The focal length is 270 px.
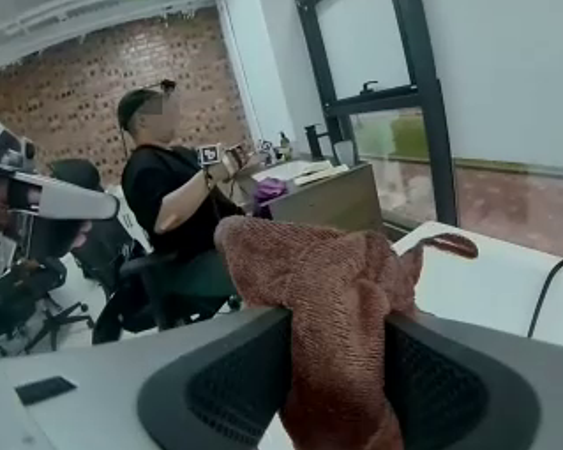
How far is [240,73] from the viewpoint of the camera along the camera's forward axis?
221.2 cm

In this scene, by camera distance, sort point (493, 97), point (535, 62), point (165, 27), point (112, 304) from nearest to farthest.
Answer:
point (535, 62), point (493, 97), point (112, 304), point (165, 27)

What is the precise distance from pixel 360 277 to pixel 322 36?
1.793m

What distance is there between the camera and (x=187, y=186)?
872mm

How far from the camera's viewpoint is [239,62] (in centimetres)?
216.0

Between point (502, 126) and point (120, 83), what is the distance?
3.035 metres

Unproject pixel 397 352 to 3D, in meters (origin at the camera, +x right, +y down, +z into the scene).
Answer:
(0.040, 0.048, 0.088)

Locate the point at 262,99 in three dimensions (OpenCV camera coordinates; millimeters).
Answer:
(-180, -960, 1958)

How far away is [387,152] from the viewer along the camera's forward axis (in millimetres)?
1435

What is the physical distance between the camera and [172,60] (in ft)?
7.615

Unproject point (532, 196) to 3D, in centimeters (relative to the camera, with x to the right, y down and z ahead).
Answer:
(93.2, -7.6, 72.5)

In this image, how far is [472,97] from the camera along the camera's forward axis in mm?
782

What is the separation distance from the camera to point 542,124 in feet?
1.887

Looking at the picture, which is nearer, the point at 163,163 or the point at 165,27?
the point at 163,163

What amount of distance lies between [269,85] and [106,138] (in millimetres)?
1778

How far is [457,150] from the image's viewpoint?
3.156ft

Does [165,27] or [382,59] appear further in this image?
[165,27]

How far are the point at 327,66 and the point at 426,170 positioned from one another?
93.6 centimetres

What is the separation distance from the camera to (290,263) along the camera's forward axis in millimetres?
109

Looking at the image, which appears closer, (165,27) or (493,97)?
(493,97)

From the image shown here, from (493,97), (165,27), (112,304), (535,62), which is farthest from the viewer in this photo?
(165,27)

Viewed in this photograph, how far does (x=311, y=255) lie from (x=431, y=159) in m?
1.186

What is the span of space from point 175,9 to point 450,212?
117.24 inches
